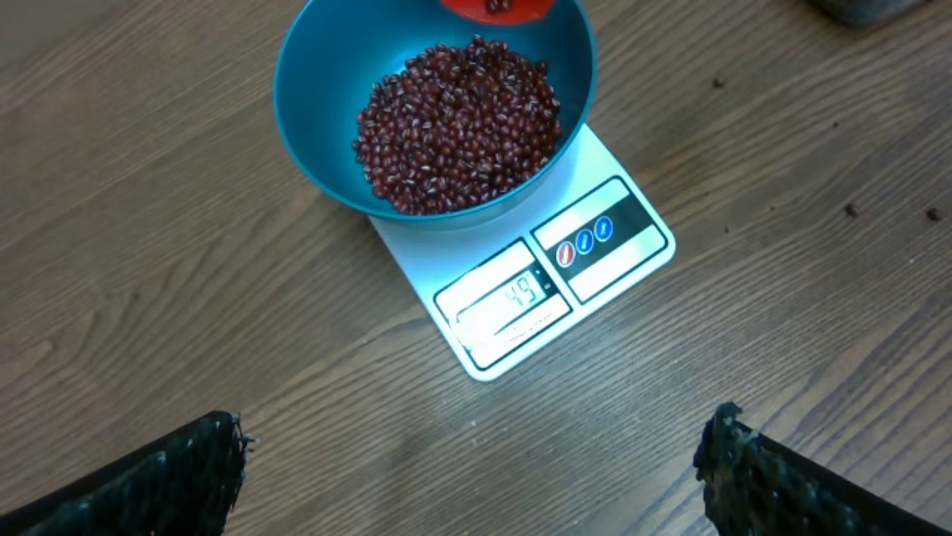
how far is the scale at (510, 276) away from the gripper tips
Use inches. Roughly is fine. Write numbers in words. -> Eight inches.
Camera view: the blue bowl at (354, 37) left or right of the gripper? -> Left.
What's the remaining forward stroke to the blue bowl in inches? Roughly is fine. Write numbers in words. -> Ten inches.
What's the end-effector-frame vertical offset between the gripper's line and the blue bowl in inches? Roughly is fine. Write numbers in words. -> Up: three inches.
